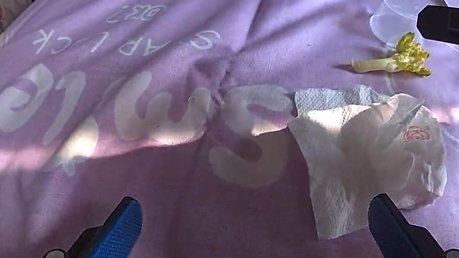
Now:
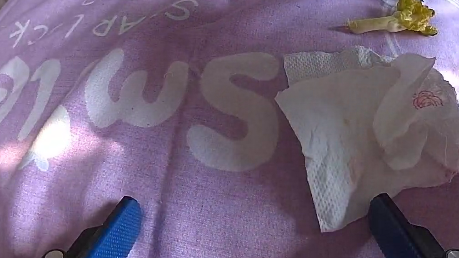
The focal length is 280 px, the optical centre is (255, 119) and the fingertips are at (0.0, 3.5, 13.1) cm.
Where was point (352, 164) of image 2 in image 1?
[348, 185]
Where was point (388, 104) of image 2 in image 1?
[383, 136]
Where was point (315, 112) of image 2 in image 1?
[320, 140]
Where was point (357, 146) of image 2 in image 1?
[353, 171]
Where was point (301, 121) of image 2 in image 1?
[308, 147]
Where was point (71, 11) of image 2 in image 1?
[95, 26]
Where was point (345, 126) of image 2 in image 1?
[344, 153]
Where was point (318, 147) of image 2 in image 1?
[321, 169]
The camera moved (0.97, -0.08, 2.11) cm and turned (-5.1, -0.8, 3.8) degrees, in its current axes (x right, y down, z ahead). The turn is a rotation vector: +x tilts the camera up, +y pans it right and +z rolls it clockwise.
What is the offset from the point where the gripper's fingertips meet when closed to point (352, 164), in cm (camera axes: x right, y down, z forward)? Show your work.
Same point in image 1: (348, 185)
Lens distortion: too large to triangulate
Depth ≈ 11.2 cm
Right of the camera ≈ 4.1 cm
Down from the camera ≈ 1.9 cm
Offset = (right, down, depth) - fingertips = (4.1, 1.9, 11.2) - (0.0, 3.5, 13.1) = (4.1, -1.6, -1.9) cm
Between the fingers? no
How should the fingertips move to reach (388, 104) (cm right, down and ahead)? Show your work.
Same point in image 1: (383, 136)
Lens distortion: too large to triangulate
Depth ≈ 11.3 cm
Right of the camera ≈ 5.8 cm
Down from the camera ≈ -0.7 cm
Offset = (right, down, depth) - fingertips = (5.8, -0.7, 11.3) - (0.0, 3.5, 13.1) = (5.8, -4.2, -1.8) cm
Between the fingers? no
